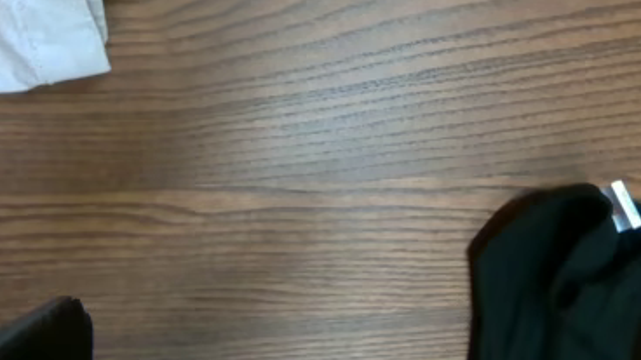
From the lens, the point at (161, 190) is about 29.6 centimeters away.
The distance of the point at (49, 348) from the point at (263, 51) is about 22.9 centimeters.
From the lens, the point at (551, 202) is about 31.4 centimeters away.
The distance from the camera to the point at (49, 348) comes out to 8.8 centimeters.
The distance from the camera to the point at (141, 190) comes out to 29.5 centimeters.
